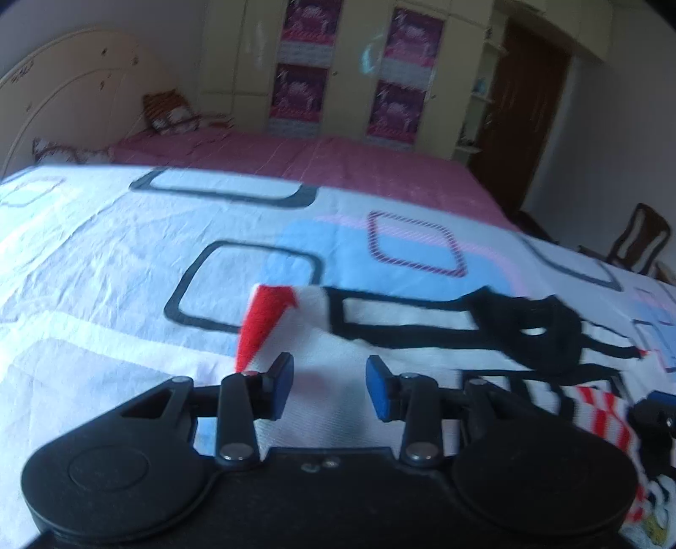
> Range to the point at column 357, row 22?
1683 mm
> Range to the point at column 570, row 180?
2358 mm
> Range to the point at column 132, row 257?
233 mm
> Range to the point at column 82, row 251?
224 mm
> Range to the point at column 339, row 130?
2241 mm
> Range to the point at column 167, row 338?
180 mm
